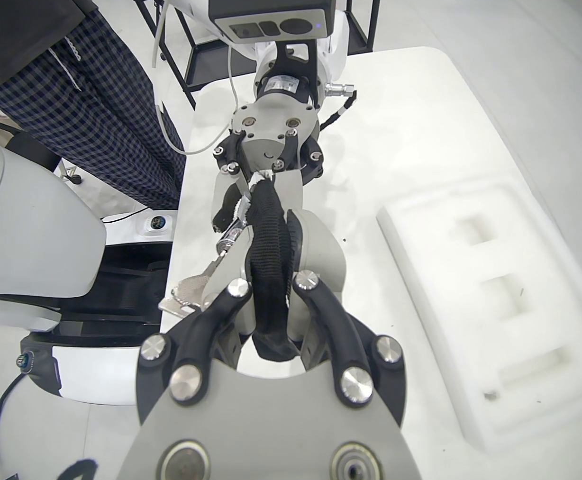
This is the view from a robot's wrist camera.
### Estimate depth: pixel column 243, row 20. Report lengths in m.
0.107 metres.

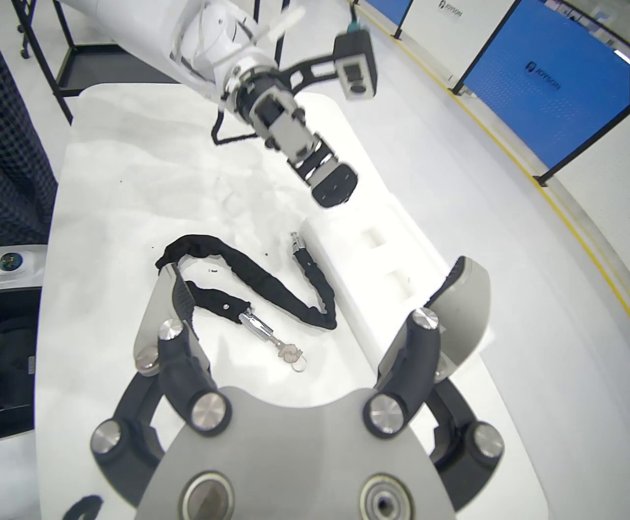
### Estimate depth: pixel column 521, row 65. Report lengths in m.
2.097 metres.

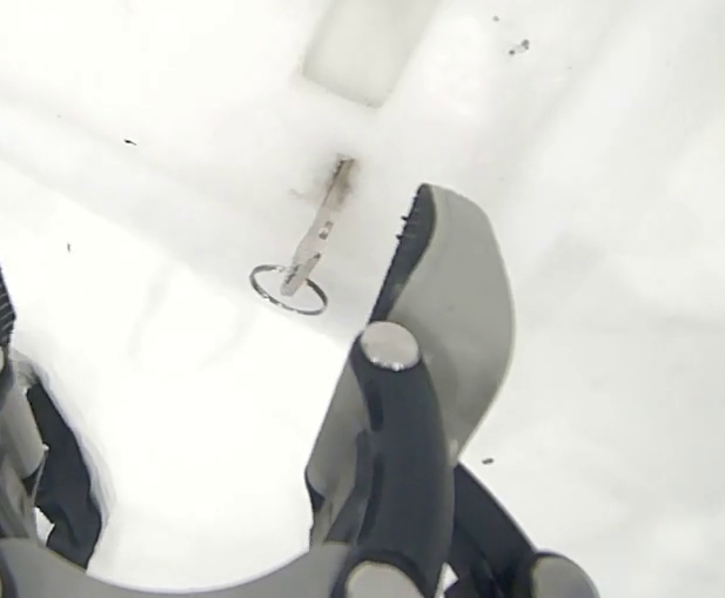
### Estimate depth: pixel column 146, row 183. Report lengths in m.
0.149 metres.

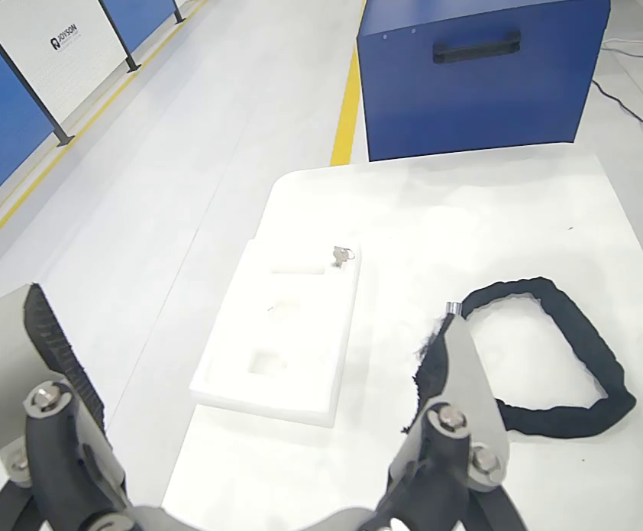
### Estimate depth: pixel column 248, row 529. Report lengths in m.
0.385 metres.

